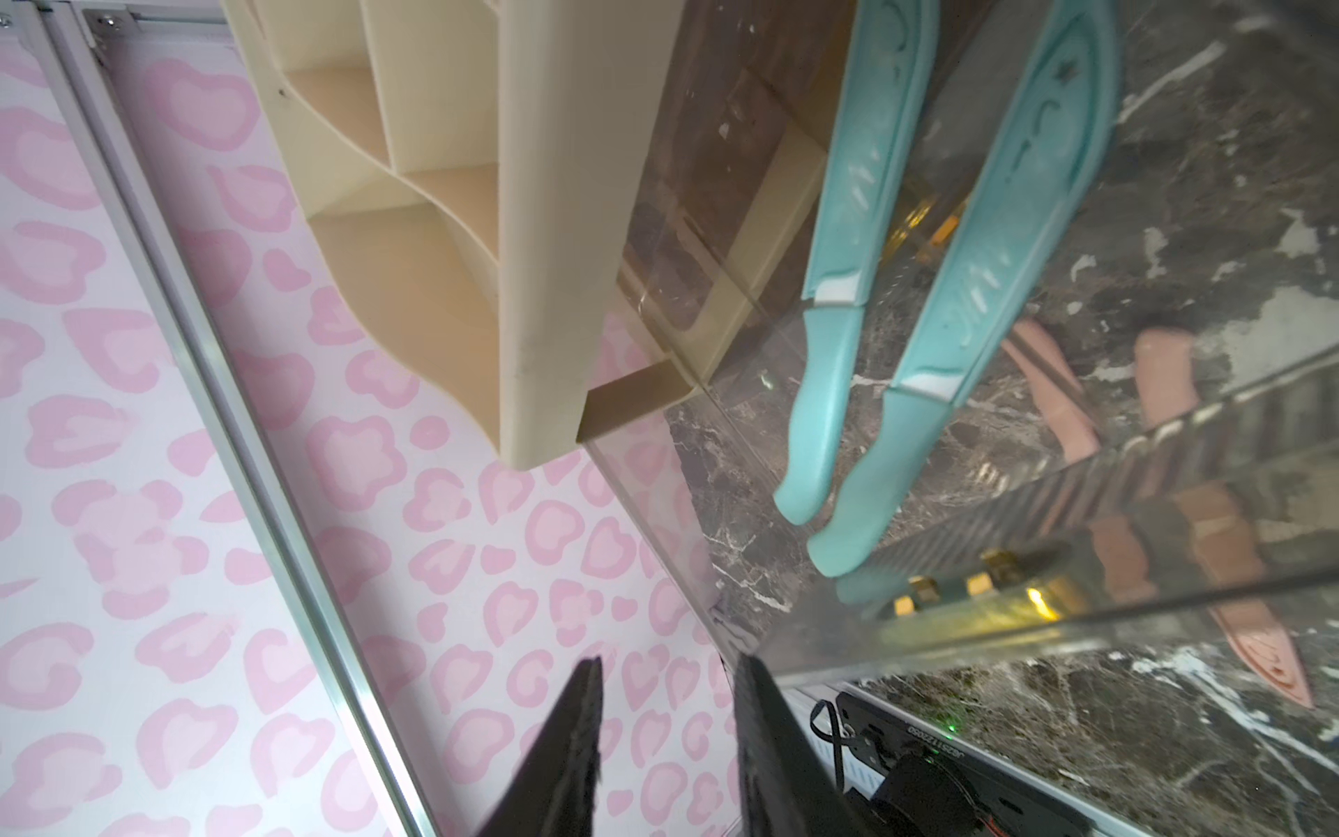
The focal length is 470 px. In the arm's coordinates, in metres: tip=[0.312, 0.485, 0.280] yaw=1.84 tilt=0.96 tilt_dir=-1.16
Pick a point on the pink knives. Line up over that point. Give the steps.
Pink knives: pixel (1160, 376)
Going straight down, the gripper lands at: (1123, 351)
Gap right in the picture ≈ 0.017 m
Gap up in the picture ≈ -0.004 m
Picture right, in the arm's axes = (cos(yaw), sin(yaw)) = (cos(1.84), sin(1.84)) = (-0.266, 0.964)
Picture up, in the arm's axes = (-sin(yaw), cos(yaw)) = (-0.964, -0.266)
Move = gap right × picture right + gap up × picture up = 0.017 × (-0.266, 0.964) + (-0.004) × (-0.964, -0.266) = (-0.001, 0.017) m
Target = tip + move = (0.312, 0.485) + (-0.001, 0.017) = (0.311, 0.502) m
Length of the move = √((-0.001)² + 0.017²) = 0.017 m
Lined up already (within 0.02 m)? 0.017 < 0.02, so yes
